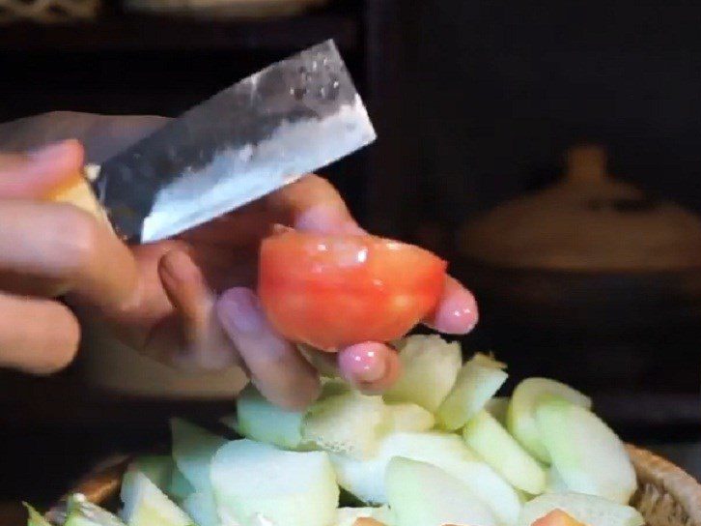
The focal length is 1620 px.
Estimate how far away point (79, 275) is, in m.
0.55
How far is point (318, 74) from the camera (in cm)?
60.1
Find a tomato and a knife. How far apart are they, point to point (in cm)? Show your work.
Tomato: pixel (345, 287), depth ≈ 59.1 cm
Knife: pixel (236, 147), depth ≈ 60.0 cm
Difference across the image ≈ 6.6 cm
Depth difference = 60.0 - 59.1 = 0.9 cm
Distance = √(difference across the image² + depth difference²) = √(6.6² + 0.9²) = 6.7 cm
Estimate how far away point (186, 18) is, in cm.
80.7
